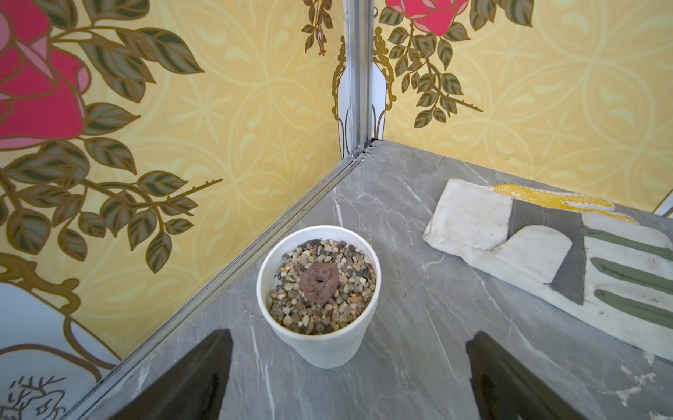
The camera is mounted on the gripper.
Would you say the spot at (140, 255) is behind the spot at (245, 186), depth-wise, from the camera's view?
No.
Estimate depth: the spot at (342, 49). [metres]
0.425m.
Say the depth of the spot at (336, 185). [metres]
0.417m.
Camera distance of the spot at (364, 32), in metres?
0.415m.
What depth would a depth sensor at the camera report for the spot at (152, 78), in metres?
0.225m.
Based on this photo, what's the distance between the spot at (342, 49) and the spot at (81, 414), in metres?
0.531m.
